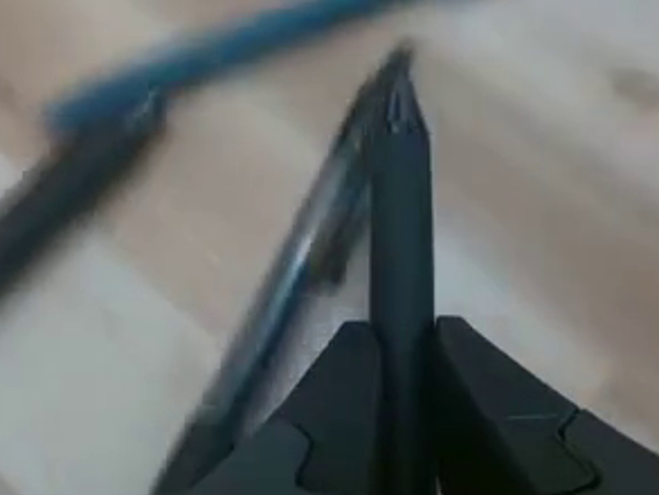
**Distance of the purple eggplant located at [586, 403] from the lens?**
I don't see a purple eggplant.

**Please compute the straight-line distance between the surface at [435, 325] and the surface at [603, 451].**
Around 41 millimetres.

**Locate a dark pen with one point.**
[401, 298]

**Camera-to-surface at [201, 86] range?**
It's about 162 millimetres away.

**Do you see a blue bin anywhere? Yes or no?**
No

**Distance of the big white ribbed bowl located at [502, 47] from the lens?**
This image doesn't seem to have a big white ribbed bowl in it.

